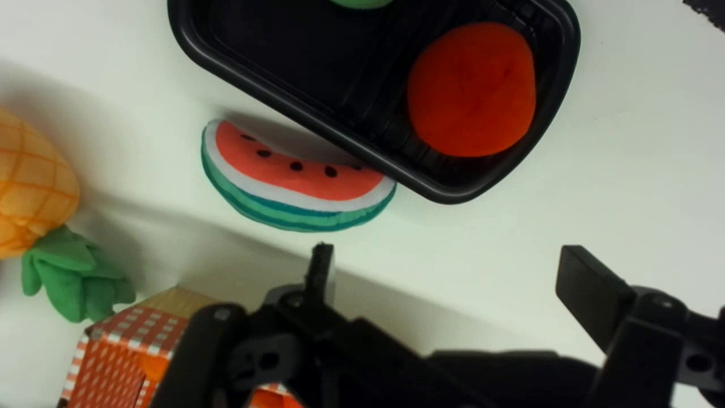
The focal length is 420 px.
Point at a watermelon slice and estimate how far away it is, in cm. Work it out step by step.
Location: (303, 196)
Endpoints: (202, 158), (376, 215)
Apparent span = sqrt((376 - 202)**2 + (215 - 158)**2) = 183 px
Real span ~ 11.8 cm
Distance from the camera = focal length * real span / apparent span = 420 * 11.8 / 183 = 27.1 cm
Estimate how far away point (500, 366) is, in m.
0.092
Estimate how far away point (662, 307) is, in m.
0.111
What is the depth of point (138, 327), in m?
0.239
